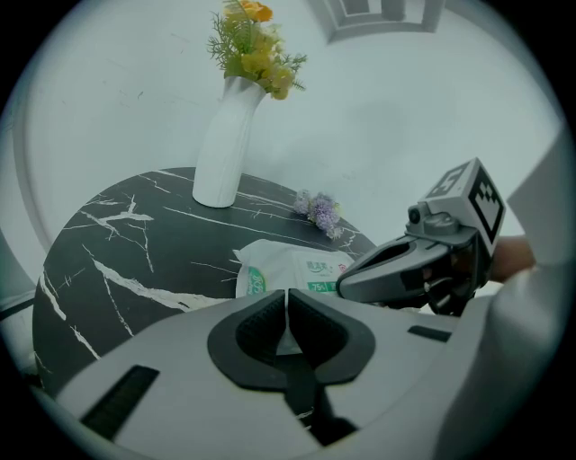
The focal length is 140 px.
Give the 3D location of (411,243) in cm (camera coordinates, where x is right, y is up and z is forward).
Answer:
(13.6, -1.8, 11.6)

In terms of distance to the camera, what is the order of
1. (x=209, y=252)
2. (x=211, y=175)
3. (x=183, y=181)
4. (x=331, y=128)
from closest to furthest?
(x=209, y=252) < (x=211, y=175) < (x=183, y=181) < (x=331, y=128)

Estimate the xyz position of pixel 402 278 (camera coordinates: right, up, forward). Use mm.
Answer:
(92, -42, 84)

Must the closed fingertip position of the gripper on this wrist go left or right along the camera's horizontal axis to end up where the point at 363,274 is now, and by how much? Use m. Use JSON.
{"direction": "right", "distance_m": 0.061}

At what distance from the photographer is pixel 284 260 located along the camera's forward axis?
0.455 feet

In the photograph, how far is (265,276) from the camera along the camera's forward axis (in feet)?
0.396

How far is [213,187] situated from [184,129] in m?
0.280

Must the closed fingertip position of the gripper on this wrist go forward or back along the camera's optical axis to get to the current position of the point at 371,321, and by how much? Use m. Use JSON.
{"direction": "back", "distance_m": 0.059}

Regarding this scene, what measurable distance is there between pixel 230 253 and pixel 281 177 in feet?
2.064

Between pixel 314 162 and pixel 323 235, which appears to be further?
pixel 314 162

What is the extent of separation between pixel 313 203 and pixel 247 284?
12.55 inches

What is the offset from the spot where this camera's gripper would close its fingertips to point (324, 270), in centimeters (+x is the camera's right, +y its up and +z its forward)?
(3.3, 0.5, 3.2)

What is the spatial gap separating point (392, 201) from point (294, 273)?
1.932ft

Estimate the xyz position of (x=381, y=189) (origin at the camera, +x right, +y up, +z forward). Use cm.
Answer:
(40.2, 16.2, 50.0)

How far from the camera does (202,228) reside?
192 mm

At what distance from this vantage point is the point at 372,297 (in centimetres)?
10.0

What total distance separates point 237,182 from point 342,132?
55.4 centimetres

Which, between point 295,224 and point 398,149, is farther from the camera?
point 398,149

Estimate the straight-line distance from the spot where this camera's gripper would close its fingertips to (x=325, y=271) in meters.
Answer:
0.046

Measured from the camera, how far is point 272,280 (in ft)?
0.388

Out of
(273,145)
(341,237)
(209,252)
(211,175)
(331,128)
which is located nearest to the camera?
(209,252)

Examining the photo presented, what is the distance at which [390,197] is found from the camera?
488mm

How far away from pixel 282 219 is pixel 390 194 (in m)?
0.488

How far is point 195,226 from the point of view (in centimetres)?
18.8

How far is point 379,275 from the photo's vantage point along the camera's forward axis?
9.5cm

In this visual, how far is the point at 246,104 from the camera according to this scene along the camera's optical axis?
0.176m

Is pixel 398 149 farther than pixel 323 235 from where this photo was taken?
Yes
